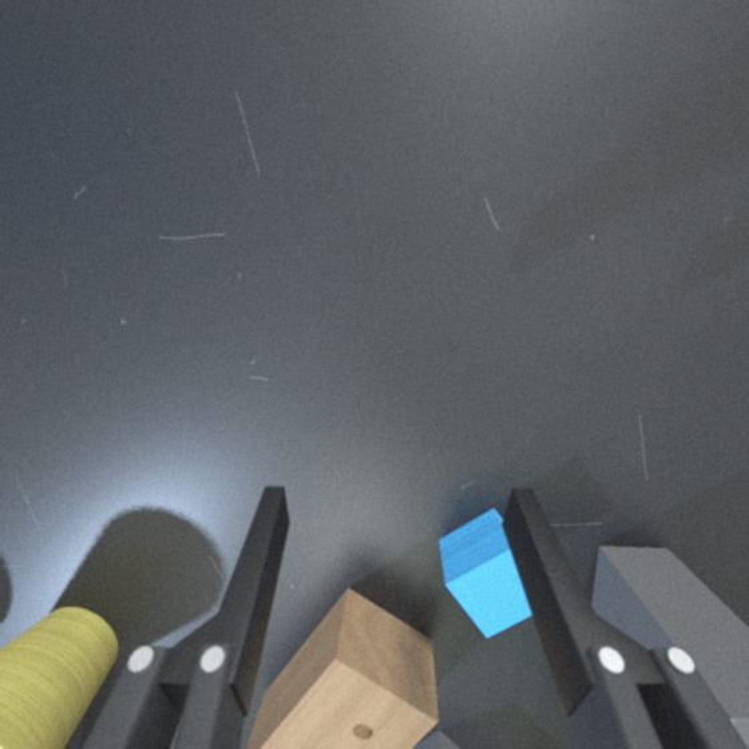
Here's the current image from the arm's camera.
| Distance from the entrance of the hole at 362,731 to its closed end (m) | 0.003 |
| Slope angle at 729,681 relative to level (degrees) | 90 |
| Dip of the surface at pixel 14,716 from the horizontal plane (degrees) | 81 |
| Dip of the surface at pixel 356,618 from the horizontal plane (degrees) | 90 |
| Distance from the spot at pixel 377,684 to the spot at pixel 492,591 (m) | 0.076 |
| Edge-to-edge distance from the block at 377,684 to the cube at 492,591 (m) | 0.049 |
